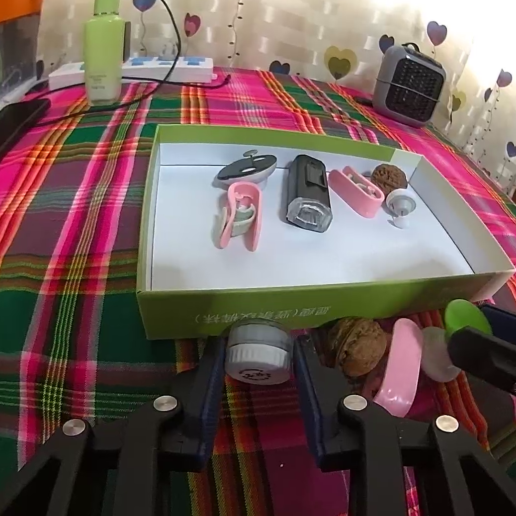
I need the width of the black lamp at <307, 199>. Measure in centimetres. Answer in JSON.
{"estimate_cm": 2.8}

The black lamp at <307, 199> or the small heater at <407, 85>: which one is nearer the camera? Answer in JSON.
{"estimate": "black lamp"}

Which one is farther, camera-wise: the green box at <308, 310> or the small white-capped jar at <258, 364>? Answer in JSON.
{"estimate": "green box"}

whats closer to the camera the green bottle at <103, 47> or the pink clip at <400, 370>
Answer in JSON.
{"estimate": "pink clip"}

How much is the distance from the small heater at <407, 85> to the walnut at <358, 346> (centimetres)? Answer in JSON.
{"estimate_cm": 46.0}

